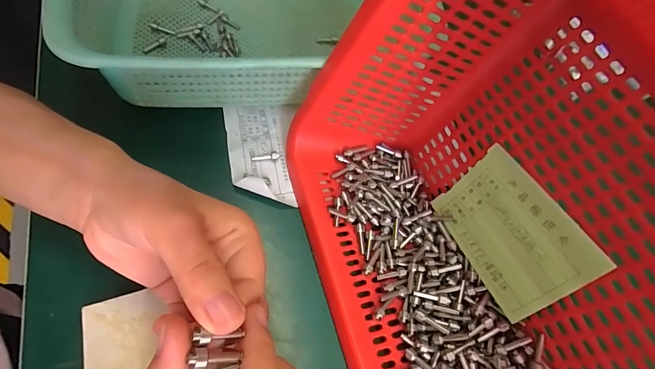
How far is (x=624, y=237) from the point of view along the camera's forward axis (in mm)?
196

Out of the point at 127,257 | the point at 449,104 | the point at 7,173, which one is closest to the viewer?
the point at 127,257

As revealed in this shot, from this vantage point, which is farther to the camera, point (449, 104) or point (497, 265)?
point (449, 104)

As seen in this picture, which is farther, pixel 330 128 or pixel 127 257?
pixel 330 128

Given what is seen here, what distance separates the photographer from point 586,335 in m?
0.21

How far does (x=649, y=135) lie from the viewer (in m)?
0.19

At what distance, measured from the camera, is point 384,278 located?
0.26 meters

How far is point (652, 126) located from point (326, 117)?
18.5 centimetres

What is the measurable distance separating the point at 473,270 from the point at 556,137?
0.10m

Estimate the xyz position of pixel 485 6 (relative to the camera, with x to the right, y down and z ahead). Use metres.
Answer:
(0.091, -0.103, 0.215)

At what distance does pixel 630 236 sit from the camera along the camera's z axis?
0.635 ft

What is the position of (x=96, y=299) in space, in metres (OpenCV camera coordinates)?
(-0.148, 0.073, 0.221)

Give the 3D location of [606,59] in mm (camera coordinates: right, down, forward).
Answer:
(147, -66, 200)

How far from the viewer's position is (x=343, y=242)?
0.26 meters

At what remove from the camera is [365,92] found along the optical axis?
25.8cm

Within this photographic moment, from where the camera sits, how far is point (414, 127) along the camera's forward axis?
29.6 centimetres

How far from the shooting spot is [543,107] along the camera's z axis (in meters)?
0.23

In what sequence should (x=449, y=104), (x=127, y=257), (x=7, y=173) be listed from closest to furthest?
(x=127, y=257) < (x=7, y=173) < (x=449, y=104)

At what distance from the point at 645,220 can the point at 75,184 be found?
0.29m

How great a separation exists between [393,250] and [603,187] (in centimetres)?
12.7

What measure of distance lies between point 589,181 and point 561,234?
0.03 metres

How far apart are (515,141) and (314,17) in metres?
0.24

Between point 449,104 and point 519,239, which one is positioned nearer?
point 519,239
